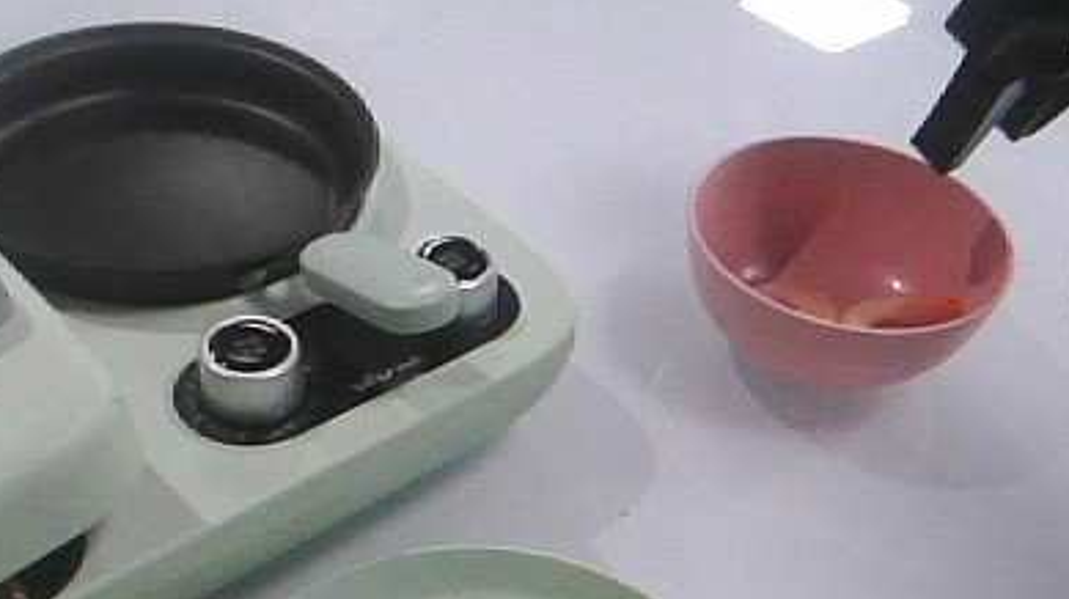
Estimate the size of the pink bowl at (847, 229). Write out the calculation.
Physical size ≈ 13.4 cm
Opposite edges: (693, 263), (1012, 263)
Apparent size = 1012 - 693 = 319 px
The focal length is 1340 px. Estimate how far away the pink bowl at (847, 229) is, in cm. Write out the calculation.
Depth = focal length · physical size / apparent size = 1340 · 13.4 / 319 = 56.3 cm
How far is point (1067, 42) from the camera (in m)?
0.483
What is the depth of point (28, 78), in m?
0.541
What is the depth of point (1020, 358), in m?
0.601
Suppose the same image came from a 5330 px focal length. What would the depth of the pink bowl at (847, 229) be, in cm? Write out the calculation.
Depth = focal length · physical size / apparent size = 5330 · 13.4 / 319 = 223.9 cm
